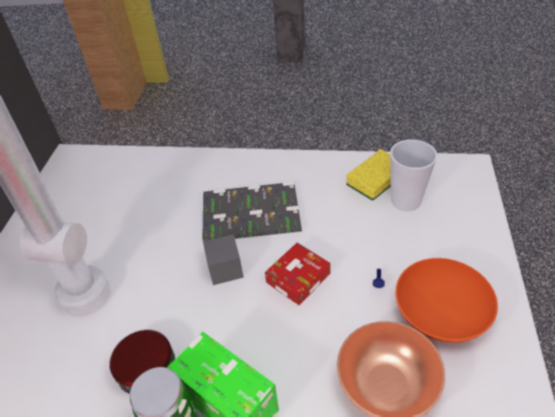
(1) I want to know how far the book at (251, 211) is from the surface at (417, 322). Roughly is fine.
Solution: roughly 34cm
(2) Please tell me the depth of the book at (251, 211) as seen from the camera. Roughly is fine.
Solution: roughly 90cm
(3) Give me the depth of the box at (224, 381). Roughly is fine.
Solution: roughly 61cm
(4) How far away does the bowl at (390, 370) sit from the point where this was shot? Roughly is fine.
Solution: roughly 68cm
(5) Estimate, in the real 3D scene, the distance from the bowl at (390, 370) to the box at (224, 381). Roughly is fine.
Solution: roughly 23cm
